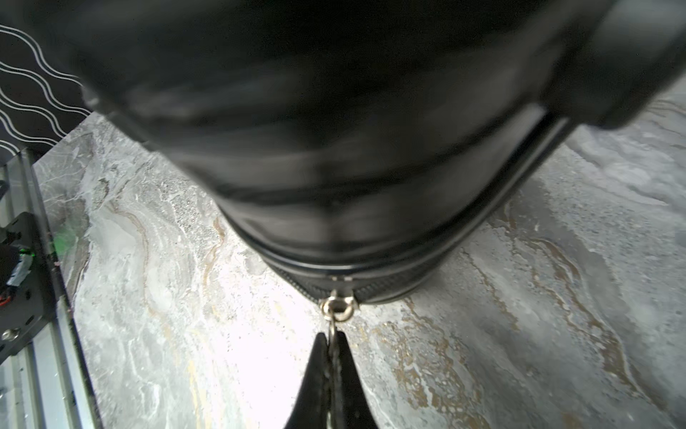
what depth is pixel (235, 408) at
[cm] Number only.
17.8
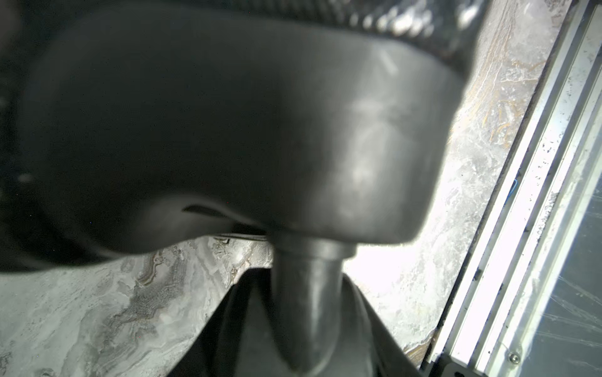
what depth is pixel (197, 246) at
[cm] Number only.
25.4
